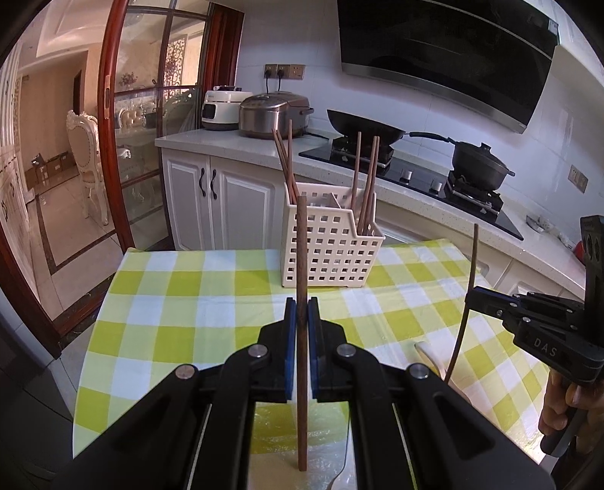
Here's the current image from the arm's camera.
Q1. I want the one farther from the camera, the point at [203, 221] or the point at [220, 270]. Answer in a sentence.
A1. Of the point at [203, 221] and the point at [220, 270], the more remote from the camera is the point at [203, 221].

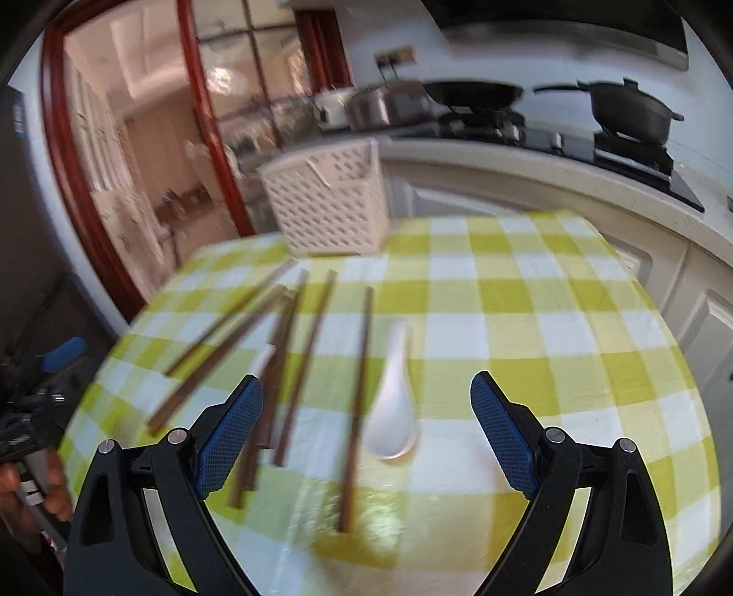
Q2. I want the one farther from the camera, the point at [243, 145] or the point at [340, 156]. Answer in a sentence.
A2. Of the point at [243, 145] and the point at [340, 156], the more remote from the camera is the point at [243, 145].

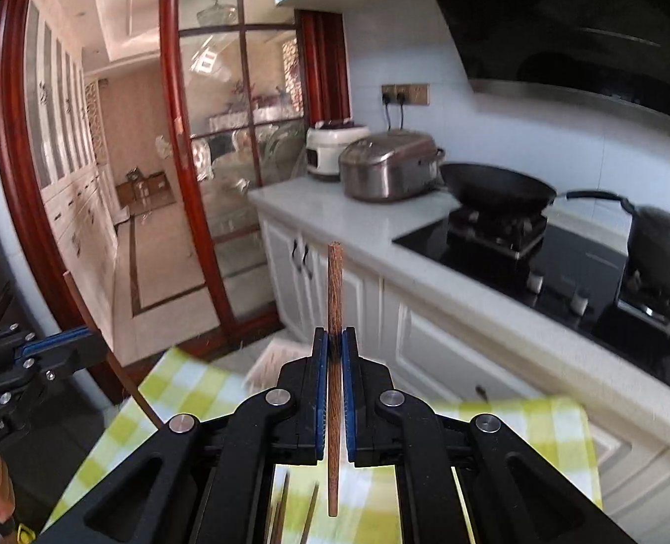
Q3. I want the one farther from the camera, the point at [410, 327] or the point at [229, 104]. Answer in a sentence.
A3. Of the point at [410, 327] and the point at [229, 104], the more remote from the camera is the point at [229, 104].

